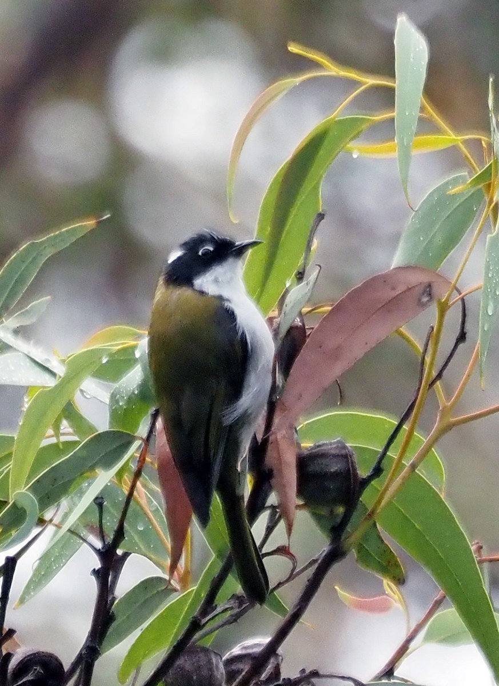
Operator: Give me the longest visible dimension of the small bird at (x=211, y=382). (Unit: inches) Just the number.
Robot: 5.9
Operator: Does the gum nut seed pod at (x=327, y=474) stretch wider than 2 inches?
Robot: Nope
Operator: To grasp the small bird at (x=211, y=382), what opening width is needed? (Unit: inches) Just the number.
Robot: 1.8
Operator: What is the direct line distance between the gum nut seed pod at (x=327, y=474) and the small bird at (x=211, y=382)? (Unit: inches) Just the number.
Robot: 5.3
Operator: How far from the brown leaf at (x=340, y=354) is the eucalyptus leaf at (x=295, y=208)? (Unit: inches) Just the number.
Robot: 2.9
